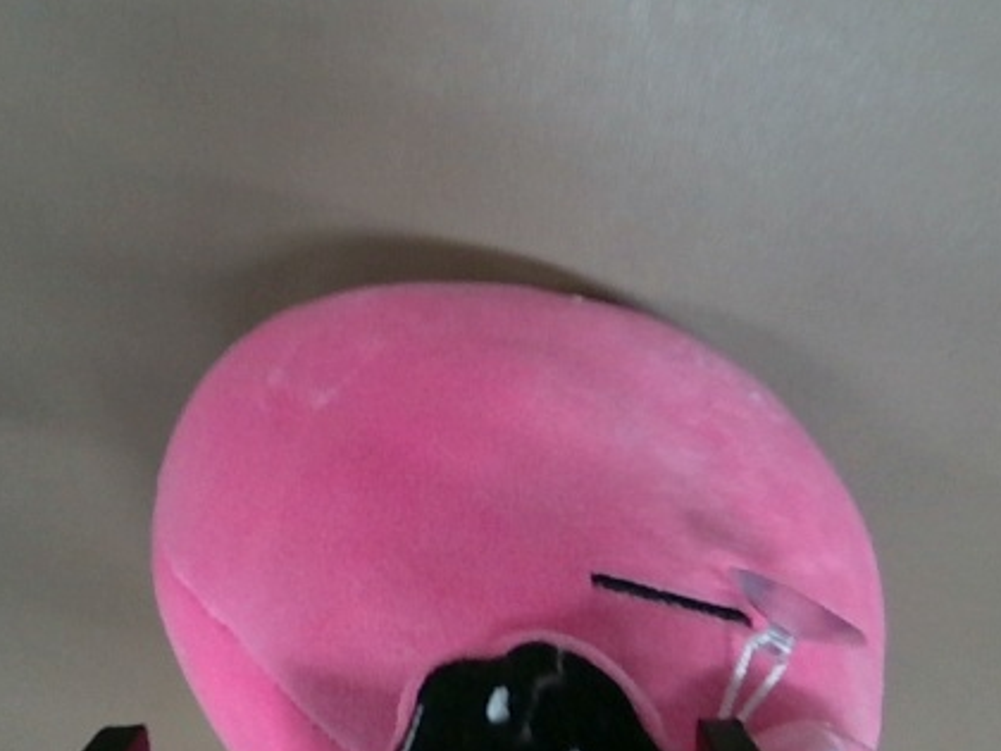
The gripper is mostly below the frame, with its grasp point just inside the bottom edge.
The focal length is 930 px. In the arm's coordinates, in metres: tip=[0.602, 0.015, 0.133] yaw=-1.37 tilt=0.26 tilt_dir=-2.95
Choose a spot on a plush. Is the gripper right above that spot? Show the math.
Plush: pixel (489, 535)
Going straight down, the gripper lands at: (426, 737)
Offset right in the image ≈ 0.012 m
Offset up in the image ≈ 0.023 m
Image right, in the arm's axes = (cos(yaw), sin(yaw)) = (cos(-1.37), sin(-1.37)) = (0.199, -0.980)
Image up, in the arm's axes = (-sin(yaw), cos(yaw)) = (0.980, 0.199)
Move = offset right * image right + offset up * image up = 0.012 * (0.199, -0.980) + 0.023 * (0.980, 0.199) = (0.025, -0.007) m
Goal = tip + move = (0.602, 0.015) + (0.025, -0.007) = (0.627, 0.008) m
Length of the move = sqrt(0.025^2 + (-0.007)^2) = 0.026 m
Lined up (within 0.02 m)? 0.026 >= 0.02, so no
